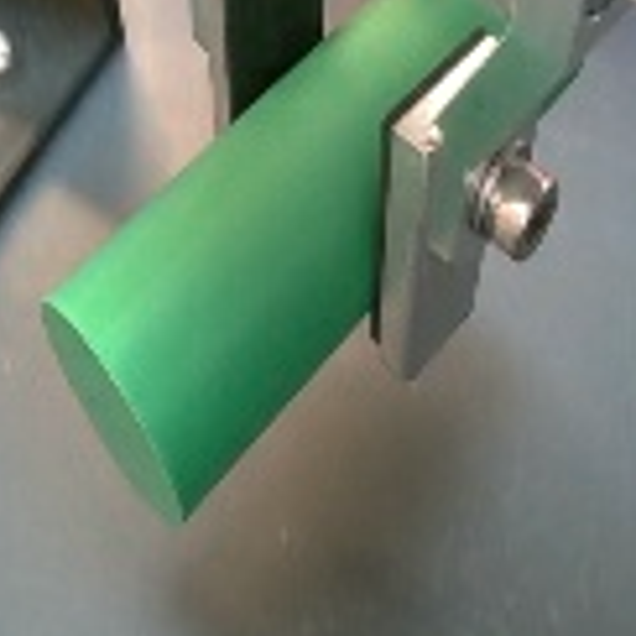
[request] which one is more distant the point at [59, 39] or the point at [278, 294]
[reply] It would be the point at [59, 39].
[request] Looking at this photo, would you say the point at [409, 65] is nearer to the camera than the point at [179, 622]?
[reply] yes
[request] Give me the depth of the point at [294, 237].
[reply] Depth: 12.0 cm.
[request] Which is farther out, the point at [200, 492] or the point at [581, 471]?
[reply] I'd go with the point at [581, 471].
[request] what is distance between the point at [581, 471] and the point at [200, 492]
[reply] I get 10.0 cm.
